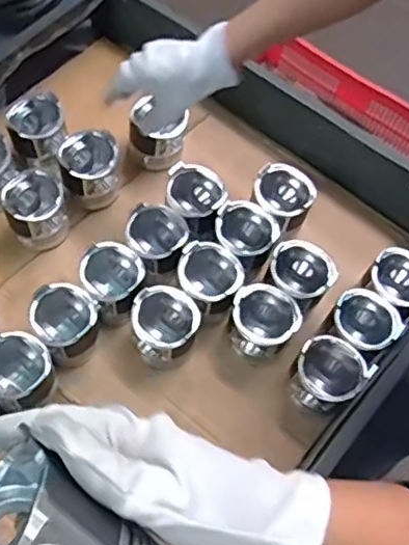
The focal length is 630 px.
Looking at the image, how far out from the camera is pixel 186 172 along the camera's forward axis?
0.897 m

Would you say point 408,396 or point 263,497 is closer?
point 263,497

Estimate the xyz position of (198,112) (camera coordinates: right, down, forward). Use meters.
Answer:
(-0.011, -0.256, 1.047)

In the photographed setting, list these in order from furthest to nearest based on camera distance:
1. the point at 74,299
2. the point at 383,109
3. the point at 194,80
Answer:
the point at 383,109, the point at 74,299, the point at 194,80

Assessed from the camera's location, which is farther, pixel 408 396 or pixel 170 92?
pixel 408 396

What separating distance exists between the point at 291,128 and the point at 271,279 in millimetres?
305

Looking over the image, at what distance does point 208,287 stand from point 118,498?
0.649 metres

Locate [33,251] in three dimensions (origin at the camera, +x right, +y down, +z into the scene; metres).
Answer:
(-0.246, -0.029, 0.902)

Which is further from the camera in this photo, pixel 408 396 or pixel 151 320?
pixel 408 396

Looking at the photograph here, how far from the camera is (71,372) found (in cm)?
79.2

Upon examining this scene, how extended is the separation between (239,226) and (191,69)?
25.0 centimetres

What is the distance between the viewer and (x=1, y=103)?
1.230 meters

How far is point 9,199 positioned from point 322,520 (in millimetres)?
705

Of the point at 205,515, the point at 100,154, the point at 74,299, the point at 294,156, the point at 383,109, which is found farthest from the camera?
the point at 383,109

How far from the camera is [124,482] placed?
240 millimetres

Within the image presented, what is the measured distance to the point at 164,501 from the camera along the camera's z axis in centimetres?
24.7

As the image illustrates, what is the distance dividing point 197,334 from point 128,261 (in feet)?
0.448

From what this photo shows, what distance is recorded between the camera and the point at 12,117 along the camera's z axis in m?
0.940

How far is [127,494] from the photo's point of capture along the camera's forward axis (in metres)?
0.241

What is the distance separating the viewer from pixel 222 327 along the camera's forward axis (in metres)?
0.861

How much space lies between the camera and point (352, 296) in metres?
0.856

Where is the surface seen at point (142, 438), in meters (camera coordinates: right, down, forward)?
(-0.027, 0.073, 0.272)

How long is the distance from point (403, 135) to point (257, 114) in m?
1.049
